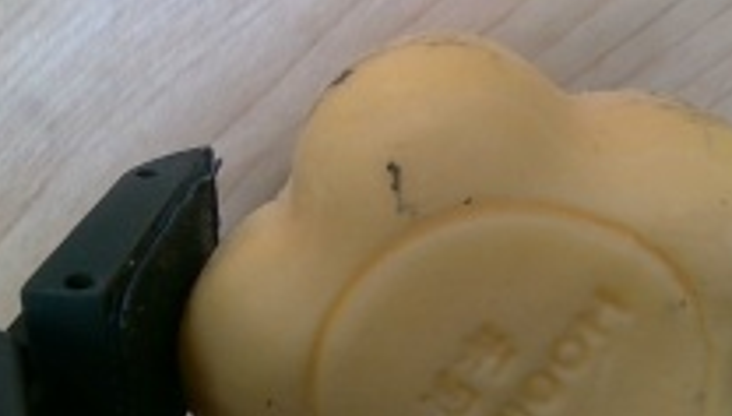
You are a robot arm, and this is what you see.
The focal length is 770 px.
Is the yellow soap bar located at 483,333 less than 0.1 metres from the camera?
Yes.

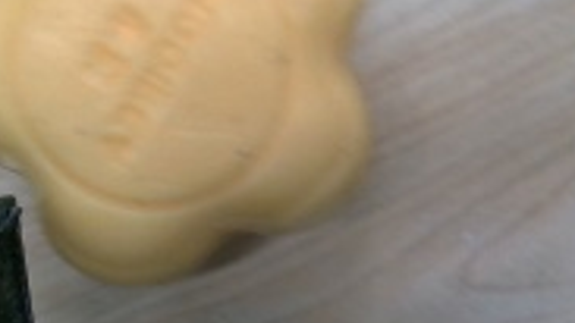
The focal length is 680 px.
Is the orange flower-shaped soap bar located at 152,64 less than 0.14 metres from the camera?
Yes.

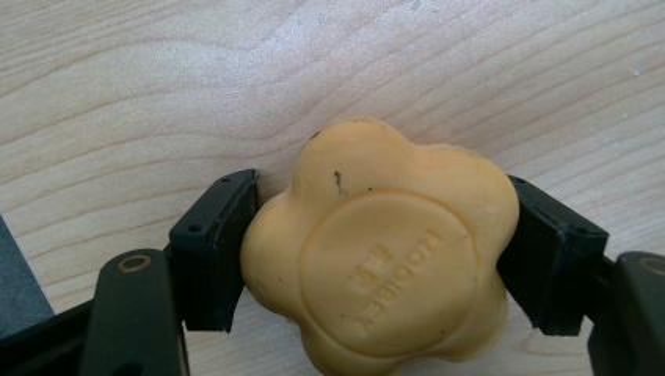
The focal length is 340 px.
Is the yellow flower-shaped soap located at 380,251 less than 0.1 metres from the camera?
Yes.

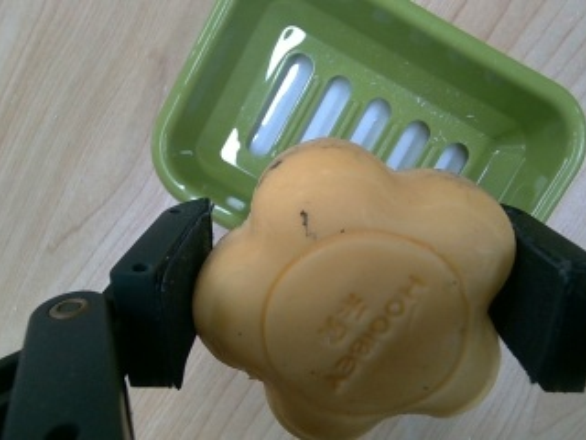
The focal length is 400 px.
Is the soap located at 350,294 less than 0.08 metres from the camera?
Yes.

